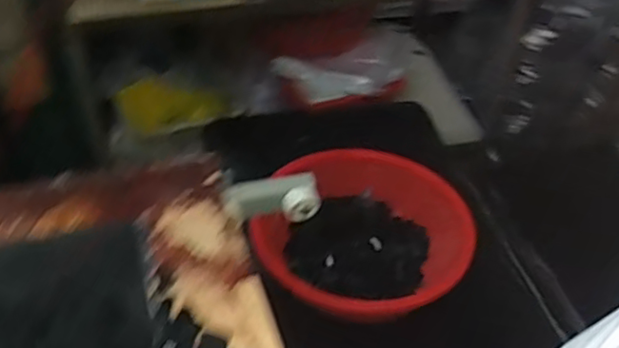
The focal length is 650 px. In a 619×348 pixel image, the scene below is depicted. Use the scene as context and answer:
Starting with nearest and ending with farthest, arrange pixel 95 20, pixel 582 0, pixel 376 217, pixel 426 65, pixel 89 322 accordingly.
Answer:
pixel 89 322 → pixel 376 217 → pixel 95 20 → pixel 582 0 → pixel 426 65

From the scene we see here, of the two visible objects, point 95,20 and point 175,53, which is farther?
point 175,53

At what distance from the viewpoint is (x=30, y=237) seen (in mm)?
713

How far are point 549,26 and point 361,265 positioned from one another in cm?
89.8

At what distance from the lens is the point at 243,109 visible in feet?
6.215

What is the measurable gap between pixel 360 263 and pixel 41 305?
0.746 m

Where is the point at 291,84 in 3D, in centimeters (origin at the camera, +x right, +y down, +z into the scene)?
(-5.1, -25.6, 186.5)

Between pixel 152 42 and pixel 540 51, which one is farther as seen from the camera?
pixel 540 51

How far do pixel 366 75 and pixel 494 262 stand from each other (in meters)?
0.721

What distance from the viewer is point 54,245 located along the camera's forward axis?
0.698 m

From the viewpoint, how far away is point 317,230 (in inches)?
52.87

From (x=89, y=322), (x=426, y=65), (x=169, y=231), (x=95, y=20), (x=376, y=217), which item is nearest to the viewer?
(x=89, y=322)

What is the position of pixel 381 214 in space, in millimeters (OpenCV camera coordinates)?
(145, 82, 1322)

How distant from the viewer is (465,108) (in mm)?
2029

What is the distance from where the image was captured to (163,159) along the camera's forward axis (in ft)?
6.231

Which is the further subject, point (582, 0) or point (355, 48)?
point (355, 48)

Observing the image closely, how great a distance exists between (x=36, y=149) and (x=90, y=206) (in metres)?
1.050

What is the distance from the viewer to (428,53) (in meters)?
2.148

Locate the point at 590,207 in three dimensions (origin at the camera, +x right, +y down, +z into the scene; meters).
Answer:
(0.663, 0.080, 1.562)

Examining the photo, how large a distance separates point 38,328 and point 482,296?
91.8 centimetres

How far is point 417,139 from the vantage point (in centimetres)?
191.4

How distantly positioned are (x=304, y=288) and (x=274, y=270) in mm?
65

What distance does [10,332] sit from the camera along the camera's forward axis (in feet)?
2.034
